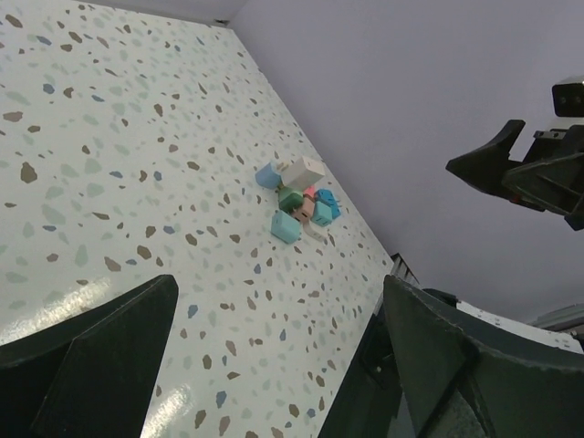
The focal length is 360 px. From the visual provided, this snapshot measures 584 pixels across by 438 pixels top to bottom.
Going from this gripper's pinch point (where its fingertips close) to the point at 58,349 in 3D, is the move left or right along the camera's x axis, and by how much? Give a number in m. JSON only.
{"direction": "left", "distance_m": 0.043}

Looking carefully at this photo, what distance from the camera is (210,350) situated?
1.347 ft

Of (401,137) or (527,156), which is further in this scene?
(401,137)

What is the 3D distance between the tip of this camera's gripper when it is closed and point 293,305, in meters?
0.41

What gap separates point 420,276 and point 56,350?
0.94 metres

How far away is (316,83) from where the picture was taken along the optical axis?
2.812 feet

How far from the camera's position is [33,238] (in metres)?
0.33

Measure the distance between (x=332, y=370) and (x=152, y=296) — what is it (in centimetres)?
47.8

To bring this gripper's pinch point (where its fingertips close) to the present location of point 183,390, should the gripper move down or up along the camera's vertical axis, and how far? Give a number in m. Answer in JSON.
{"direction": "down", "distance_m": 0.150}

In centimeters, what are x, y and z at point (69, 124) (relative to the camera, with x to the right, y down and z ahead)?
(-27.0, -11.5, 41.7)

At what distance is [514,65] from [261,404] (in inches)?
29.62

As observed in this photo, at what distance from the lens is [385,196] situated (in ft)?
2.90

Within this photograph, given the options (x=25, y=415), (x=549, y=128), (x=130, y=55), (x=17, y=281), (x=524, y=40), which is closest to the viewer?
(x=25, y=415)

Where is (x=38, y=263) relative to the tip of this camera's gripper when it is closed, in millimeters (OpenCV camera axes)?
(-232, 14, 178)

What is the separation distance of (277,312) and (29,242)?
1.028 ft

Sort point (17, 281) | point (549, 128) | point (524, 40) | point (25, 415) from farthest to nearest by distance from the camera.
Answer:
point (524, 40)
point (549, 128)
point (17, 281)
point (25, 415)

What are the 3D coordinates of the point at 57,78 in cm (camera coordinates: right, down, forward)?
(-29.7, -17.8, 43.6)

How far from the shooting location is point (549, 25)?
648mm

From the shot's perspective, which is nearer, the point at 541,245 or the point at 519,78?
the point at 519,78

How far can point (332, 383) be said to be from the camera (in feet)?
1.74

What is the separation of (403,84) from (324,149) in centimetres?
23.9

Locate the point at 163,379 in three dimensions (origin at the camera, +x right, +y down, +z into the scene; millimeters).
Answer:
(-136, 159, 357)

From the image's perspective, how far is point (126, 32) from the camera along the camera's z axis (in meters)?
0.57

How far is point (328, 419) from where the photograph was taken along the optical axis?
488mm

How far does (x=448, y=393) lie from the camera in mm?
84

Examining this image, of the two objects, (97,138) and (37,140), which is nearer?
(37,140)

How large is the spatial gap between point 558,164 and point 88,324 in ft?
1.38
